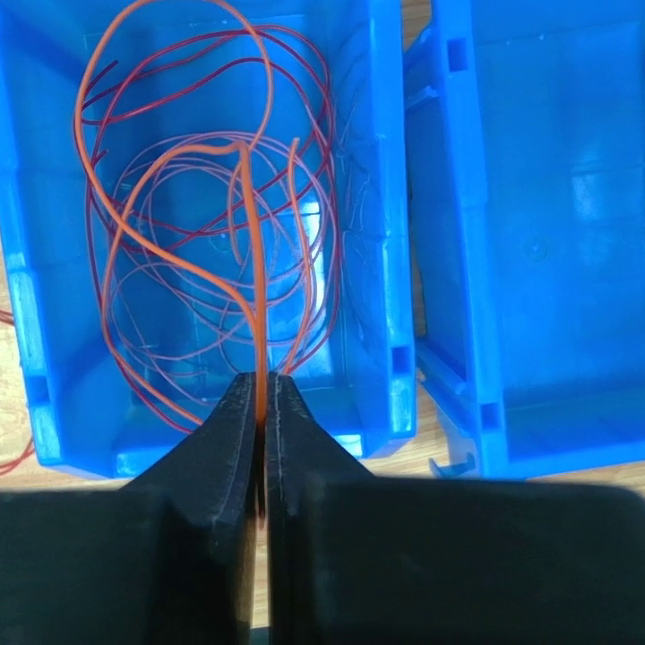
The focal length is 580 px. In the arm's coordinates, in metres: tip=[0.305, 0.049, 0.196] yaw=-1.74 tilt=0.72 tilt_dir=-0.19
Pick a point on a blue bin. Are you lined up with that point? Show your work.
Blue bin: at (1, 215)
Going straight down, the gripper lands at: (257, 320)
Error right in the picture ≈ -0.093 m
Error up in the picture ≈ 0.045 m
Picture right, in the arm's axes = (cos(yaw), sin(yaw)) = (cos(-1.74), sin(-1.74)) = (-0.168, -0.986)
Picture up, in the arm's axes = (-sin(yaw), cos(yaw)) = (0.986, -0.168)
Move = error right × picture right + error up × picture up = -0.093 × (-0.168, -0.986) + 0.045 × (0.986, -0.168) = (0.060, 0.084) m
Target = tip + move = (0.305, 0.049) + (0.060, 0.084) = (0.365, 0.133) m
Length of the move = √(0.060² + 0.084²) = 0.103 m
Lined up (within 0.02 m)? 0.103 ≥ 0.02, so no
